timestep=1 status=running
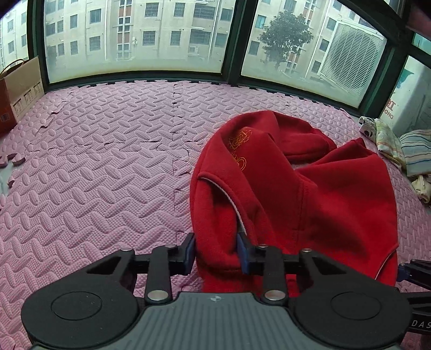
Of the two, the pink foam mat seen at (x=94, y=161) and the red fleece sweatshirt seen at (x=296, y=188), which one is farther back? pink foam mat
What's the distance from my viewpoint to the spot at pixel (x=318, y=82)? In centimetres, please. 57.7
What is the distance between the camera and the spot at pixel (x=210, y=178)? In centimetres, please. 16.9
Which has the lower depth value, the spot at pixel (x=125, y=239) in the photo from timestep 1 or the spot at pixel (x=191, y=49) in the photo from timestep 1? spot at pixel (x=125, y=239) in the photo from timestep 1
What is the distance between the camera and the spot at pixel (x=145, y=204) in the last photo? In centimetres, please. 21.2
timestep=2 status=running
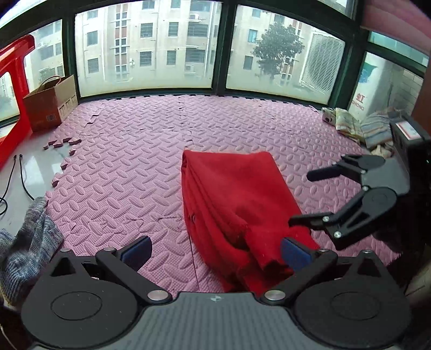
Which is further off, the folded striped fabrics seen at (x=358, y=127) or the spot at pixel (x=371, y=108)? spot at pixel (x=371, y=108)
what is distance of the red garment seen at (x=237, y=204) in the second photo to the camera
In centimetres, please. 22.4
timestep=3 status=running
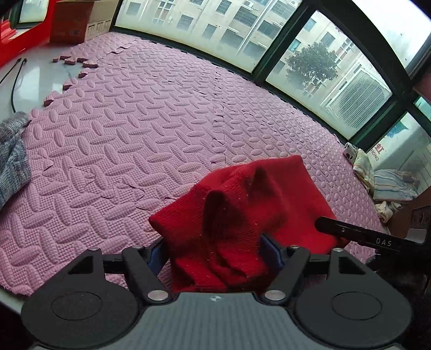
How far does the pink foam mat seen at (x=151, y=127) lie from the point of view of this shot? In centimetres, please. 26.3
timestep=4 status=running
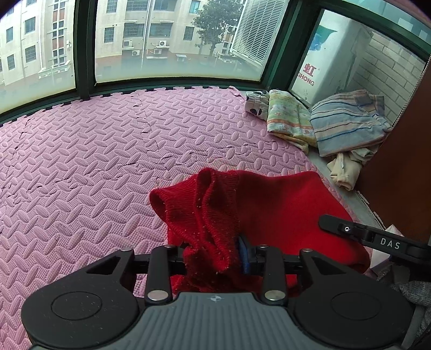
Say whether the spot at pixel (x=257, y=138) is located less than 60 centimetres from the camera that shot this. yes
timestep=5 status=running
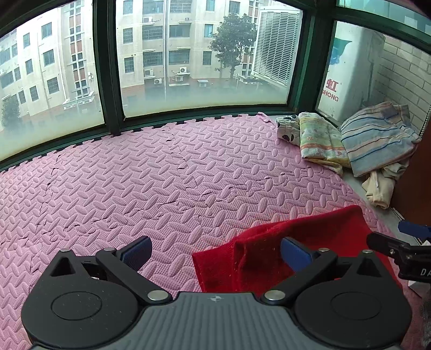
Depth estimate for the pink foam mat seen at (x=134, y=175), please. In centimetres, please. 35.0
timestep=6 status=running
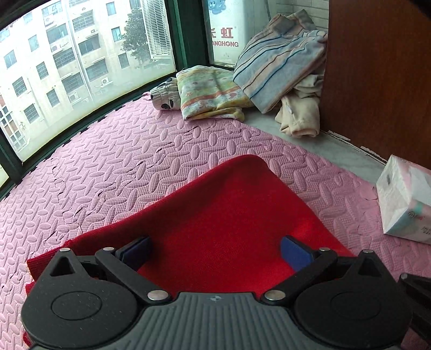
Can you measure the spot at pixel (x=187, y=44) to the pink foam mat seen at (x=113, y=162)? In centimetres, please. 45.5
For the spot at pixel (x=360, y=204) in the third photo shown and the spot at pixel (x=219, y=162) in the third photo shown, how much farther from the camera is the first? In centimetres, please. 18.5
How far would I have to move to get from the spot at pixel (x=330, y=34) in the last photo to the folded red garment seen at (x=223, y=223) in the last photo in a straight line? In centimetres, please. 28.9
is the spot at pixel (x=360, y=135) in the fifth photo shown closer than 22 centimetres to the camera no
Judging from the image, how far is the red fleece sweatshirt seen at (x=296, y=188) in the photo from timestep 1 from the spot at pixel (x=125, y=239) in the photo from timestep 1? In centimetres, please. 18.1
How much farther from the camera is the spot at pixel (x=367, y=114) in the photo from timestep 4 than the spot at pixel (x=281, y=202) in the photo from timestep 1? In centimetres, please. 17.8
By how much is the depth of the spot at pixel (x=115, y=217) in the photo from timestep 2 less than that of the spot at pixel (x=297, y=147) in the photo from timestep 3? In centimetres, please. 18.7
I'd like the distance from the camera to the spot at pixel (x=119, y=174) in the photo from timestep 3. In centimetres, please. 19.7
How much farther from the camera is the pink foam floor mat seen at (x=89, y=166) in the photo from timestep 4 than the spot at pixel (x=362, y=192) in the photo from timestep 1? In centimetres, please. 6.3
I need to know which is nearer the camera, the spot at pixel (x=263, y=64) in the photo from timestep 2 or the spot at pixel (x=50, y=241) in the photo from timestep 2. spot at pixel (x=50, y=241) in the photo from timestep 2
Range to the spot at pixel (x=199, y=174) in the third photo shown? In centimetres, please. 24.9
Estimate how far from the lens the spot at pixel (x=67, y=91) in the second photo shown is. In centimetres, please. 49.7
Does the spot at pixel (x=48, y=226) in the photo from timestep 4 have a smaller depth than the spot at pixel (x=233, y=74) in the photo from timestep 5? yes
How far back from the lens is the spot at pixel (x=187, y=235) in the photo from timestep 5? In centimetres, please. 26.6
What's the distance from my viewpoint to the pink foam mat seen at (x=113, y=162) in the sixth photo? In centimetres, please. 30.0
